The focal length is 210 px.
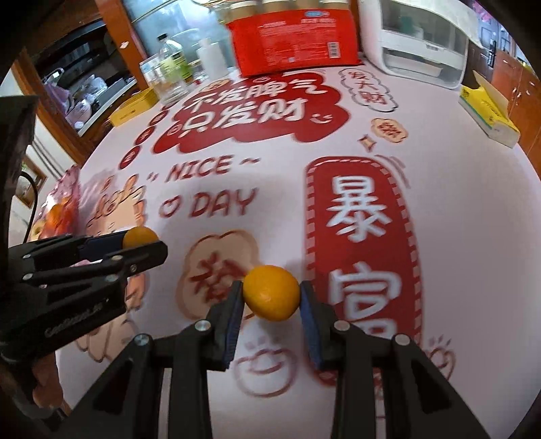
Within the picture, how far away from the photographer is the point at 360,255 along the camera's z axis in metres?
0.150

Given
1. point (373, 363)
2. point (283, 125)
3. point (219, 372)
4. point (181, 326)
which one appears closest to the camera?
point (373, 363)

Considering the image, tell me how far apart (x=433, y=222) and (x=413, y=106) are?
235mm

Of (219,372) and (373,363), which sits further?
(219,372)

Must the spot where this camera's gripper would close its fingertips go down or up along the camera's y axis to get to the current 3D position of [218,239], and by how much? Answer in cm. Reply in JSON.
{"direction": "up", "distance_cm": 3.0}

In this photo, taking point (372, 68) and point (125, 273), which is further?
point (372, 68)

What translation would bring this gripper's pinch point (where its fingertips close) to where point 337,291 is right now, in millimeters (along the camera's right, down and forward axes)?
(47, 6, 12)

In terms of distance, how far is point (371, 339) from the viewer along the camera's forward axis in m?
0.070

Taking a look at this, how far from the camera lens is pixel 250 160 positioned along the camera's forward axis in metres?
0.224

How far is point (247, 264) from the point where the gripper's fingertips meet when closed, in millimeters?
42

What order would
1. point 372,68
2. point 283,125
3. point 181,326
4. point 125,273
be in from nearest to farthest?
1. point 125,273
2. point 181,326
3. point 283,125
4. point 372,68

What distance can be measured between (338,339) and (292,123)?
0.840ft

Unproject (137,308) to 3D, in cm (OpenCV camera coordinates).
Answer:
(-13.2, 7.5, 16.3)

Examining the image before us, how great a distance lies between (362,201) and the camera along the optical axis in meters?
0.172

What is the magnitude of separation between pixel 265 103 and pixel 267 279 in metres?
0.295

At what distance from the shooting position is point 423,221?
15.0 cm

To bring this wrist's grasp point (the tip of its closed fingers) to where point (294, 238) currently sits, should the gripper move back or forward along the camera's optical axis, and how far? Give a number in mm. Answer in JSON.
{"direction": "forward", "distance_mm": 39}

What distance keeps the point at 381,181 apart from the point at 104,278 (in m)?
0.229

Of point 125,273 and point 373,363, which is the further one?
point 125,273

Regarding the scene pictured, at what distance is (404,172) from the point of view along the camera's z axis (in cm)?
17.8

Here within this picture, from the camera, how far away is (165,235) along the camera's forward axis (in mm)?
197

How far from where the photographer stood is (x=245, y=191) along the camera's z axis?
0.662ft

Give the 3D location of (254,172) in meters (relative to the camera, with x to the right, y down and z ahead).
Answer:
(-0.018, -0.064, 0.213)

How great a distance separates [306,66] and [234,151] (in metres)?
0.316

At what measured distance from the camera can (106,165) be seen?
0.333m

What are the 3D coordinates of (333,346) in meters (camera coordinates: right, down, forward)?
(0.025, 0.045, 0.071)

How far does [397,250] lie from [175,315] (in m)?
0.193
